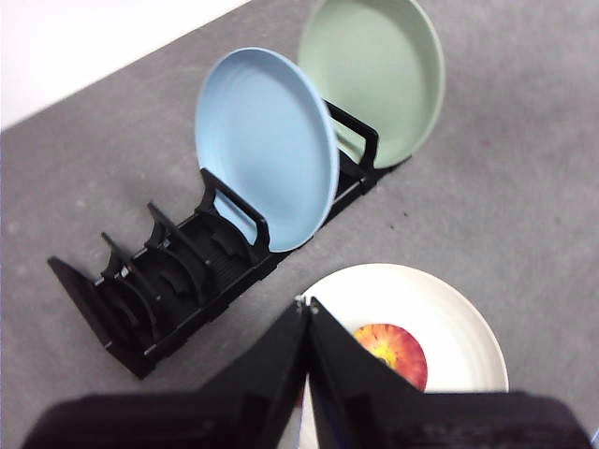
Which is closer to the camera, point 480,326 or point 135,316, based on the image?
point 480,326

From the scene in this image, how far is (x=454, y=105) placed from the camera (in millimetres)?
609

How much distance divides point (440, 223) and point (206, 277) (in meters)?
0.27

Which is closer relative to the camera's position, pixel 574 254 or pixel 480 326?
pixel 480 326

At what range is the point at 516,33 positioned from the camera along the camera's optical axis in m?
0.70

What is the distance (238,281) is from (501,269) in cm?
27.7

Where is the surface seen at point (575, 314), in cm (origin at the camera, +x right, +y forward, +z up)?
(26.1, 41.6, -8.7)

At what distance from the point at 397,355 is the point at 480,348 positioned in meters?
0.10

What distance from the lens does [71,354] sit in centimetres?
42.4

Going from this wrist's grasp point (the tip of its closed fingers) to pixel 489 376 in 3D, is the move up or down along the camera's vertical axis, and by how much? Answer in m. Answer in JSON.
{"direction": "down", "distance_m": 0.103}

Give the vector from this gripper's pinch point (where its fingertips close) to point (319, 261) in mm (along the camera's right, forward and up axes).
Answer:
(13, 348, -11)

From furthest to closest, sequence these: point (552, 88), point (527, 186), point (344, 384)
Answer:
point (552, 88) → point (527, 186) → point (344, 384)

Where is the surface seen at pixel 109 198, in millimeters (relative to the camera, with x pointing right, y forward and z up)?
(-252, 546, 34)

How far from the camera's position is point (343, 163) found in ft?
1.74

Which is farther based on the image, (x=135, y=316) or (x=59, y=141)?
(x=59, y=141)

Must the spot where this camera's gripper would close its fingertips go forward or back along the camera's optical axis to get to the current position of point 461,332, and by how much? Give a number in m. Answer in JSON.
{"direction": "forward", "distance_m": 0.273}

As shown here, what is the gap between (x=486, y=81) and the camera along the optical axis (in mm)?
633

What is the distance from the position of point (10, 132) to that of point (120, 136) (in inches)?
6.90

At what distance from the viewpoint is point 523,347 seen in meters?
0.40

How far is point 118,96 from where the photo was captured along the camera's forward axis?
674 mm

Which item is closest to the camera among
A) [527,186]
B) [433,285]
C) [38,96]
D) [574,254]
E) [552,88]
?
[433,285]

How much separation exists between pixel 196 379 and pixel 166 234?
0.524ft

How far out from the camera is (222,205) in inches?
19.66

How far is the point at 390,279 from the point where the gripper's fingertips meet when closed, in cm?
31.8

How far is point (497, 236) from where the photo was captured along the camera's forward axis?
47.5 cm

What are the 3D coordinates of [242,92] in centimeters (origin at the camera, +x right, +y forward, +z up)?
(-6.7, 44.5, 13.9)

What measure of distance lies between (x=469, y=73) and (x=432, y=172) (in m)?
0.21
